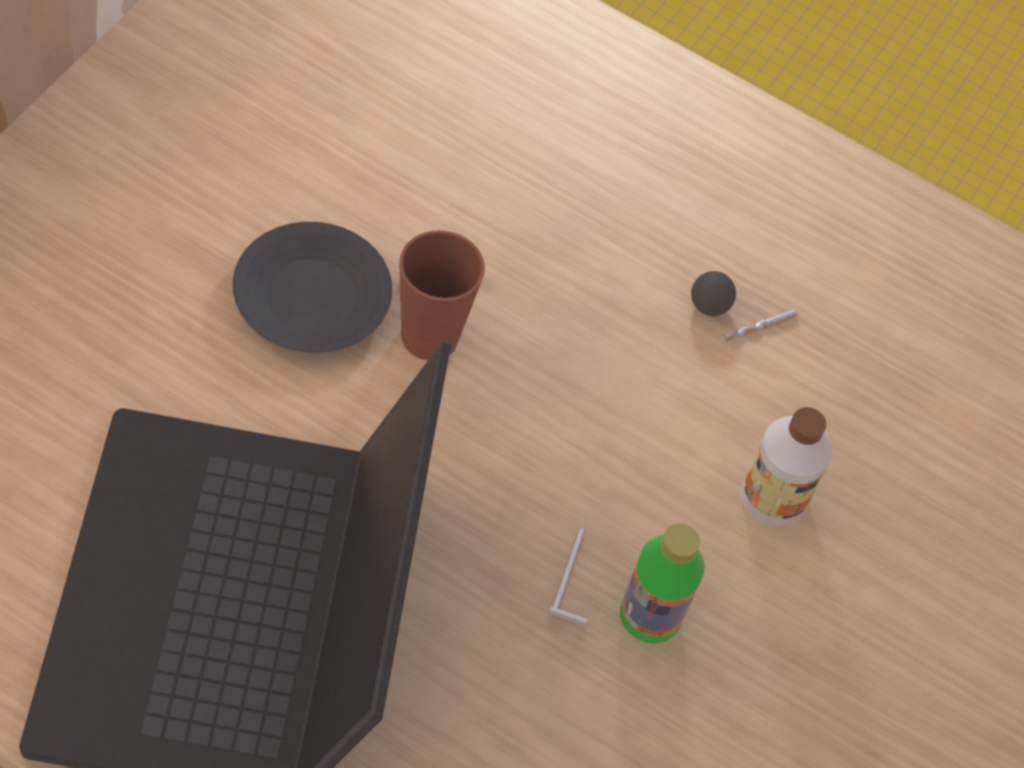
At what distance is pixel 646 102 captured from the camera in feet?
7.00

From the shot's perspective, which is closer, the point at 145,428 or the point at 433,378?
the point at 433,378

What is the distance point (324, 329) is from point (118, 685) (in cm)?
39.6

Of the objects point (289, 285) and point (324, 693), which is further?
point (289, 285)

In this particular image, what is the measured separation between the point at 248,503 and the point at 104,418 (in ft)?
0.51

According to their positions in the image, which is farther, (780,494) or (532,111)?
(532,111)

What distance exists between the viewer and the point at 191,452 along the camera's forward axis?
1.84 meters

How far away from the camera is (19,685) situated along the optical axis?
67.67 inches

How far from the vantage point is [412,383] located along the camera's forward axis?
175.4 centimetres

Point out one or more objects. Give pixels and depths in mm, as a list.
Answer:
- laptop [234,594]: 1772 mm
- bottle [787,468]: 1812 mm

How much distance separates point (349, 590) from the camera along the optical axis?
1721 mm

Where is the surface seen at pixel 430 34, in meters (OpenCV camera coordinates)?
(-0.083, -0.355, 2.146)

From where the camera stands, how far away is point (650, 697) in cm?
178.5

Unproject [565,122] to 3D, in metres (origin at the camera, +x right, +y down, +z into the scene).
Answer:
(0.053, -0.261, 2.107)

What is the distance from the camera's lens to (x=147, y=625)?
5.736ft

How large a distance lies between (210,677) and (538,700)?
10.75 inches

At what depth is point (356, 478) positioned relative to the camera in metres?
1.84

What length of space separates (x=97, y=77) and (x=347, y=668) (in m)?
0.72
